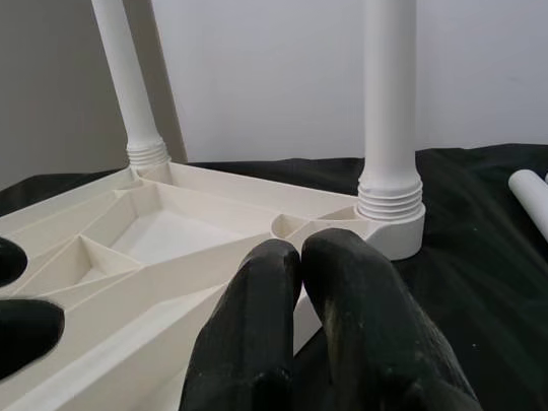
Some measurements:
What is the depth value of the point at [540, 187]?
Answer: 319 mm
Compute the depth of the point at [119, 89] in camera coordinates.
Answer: 460 mm
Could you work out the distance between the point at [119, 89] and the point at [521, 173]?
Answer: 416 mm
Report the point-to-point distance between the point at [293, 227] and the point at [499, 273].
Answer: 142 mm
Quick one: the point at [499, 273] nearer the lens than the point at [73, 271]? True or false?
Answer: True
